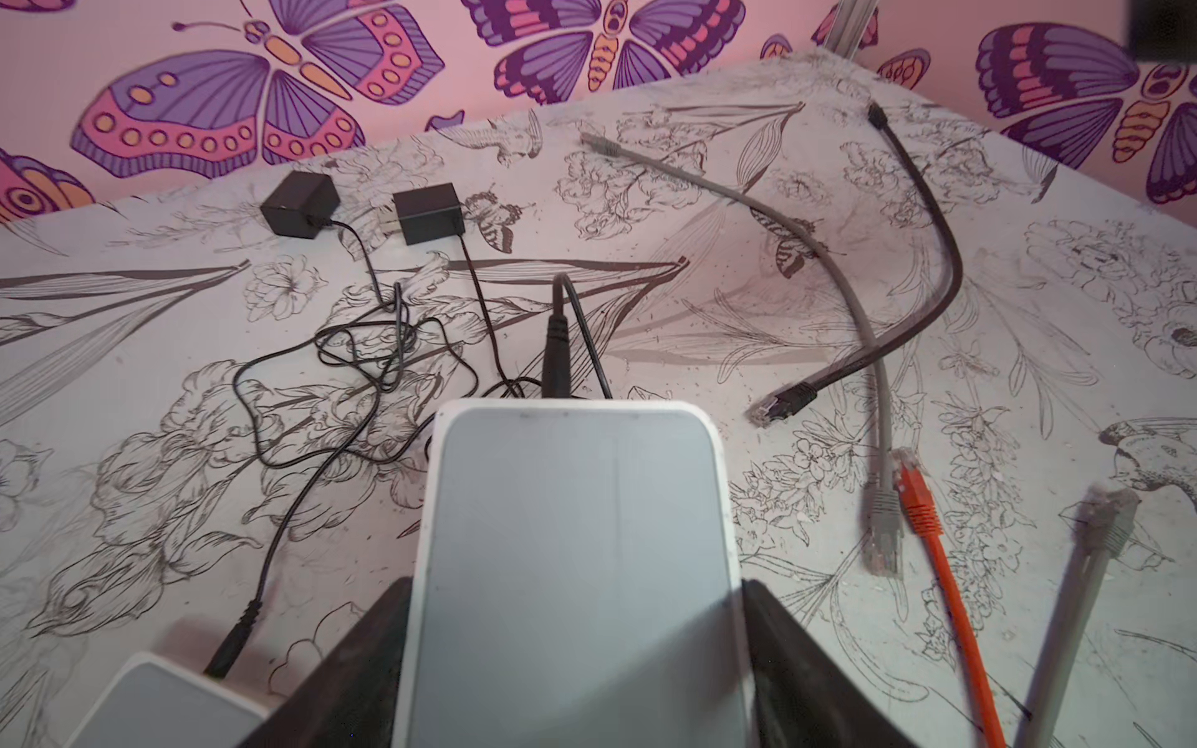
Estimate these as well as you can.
If a robot told to pick up whichever of the orange connector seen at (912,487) or the thicker black power plug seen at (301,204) is on the left grabbed the wrong one, which did it grab? Return JSON.
Answer:
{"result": "the orange connector"}
A sideways reach starts at the thicker black power plug and ends at the orange connector. Which image direction is that, left or right? Return JSON.
Answer:
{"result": "right"}
